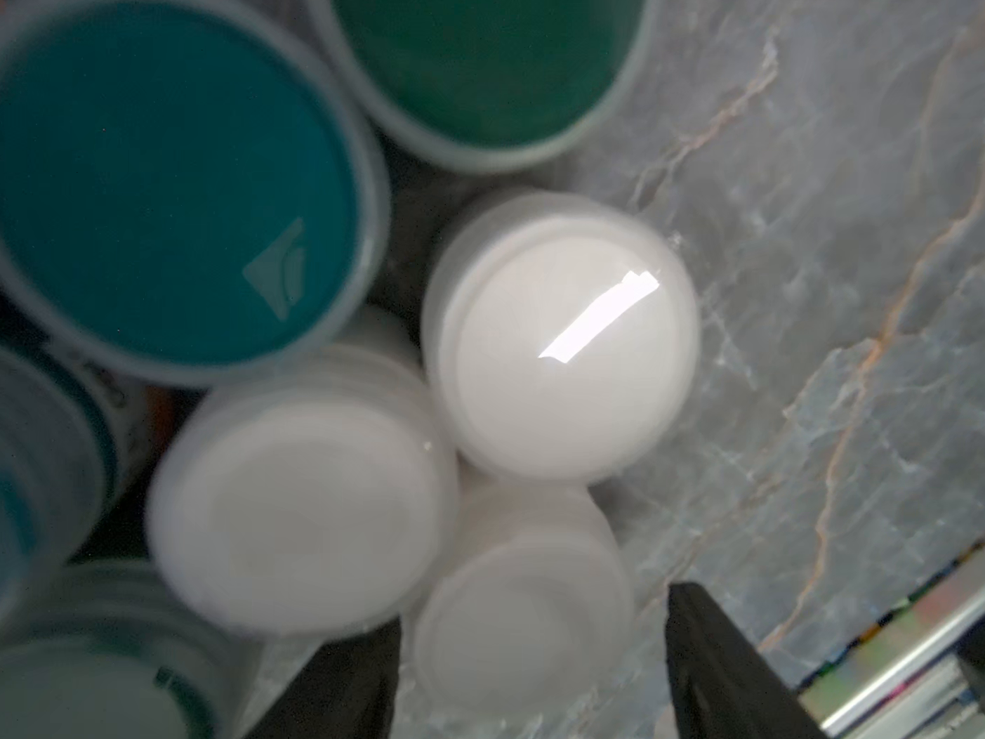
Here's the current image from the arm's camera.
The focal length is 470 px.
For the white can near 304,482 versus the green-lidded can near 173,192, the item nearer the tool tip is the white can.
